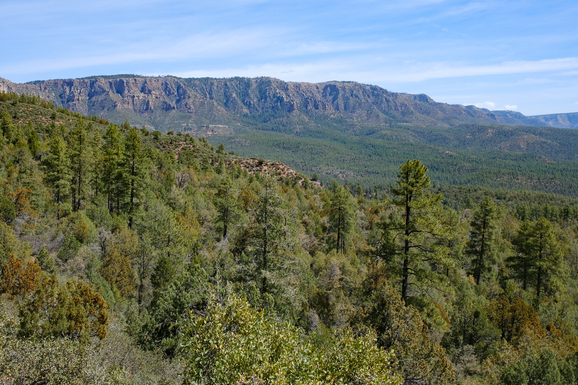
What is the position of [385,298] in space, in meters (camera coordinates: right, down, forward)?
(4.49, 4.99, 17.47)

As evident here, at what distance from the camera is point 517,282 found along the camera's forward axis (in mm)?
43477

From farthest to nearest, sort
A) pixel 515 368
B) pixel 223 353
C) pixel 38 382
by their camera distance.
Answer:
pixel 515 368, pixel 38 382, pixel 223 353

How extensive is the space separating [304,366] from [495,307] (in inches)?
880

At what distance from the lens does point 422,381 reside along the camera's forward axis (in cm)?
1625

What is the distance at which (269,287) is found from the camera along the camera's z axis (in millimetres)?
18577

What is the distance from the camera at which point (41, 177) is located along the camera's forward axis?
34.5 metres

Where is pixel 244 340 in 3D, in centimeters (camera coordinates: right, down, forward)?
(-103, 340, 830)

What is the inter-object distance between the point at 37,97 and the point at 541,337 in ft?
294

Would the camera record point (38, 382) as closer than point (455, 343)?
Yes

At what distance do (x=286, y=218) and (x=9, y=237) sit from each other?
19494mm

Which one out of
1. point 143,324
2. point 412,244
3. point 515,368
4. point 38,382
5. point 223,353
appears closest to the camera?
point 223,353

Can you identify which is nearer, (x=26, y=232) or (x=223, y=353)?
(x=223, y=353)

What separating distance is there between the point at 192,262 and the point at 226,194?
36.7 feet

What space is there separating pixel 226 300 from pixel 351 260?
85.5 feet

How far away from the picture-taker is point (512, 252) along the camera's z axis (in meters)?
56.9

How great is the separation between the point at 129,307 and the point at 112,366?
922cm

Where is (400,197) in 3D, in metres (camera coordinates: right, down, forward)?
(6.67, 0.35, 22.72)

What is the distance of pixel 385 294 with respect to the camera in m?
17.5

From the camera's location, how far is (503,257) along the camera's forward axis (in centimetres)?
5281

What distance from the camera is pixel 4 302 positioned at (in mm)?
17519

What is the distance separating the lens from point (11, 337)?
497 inches

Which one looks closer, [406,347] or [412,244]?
[406,347]
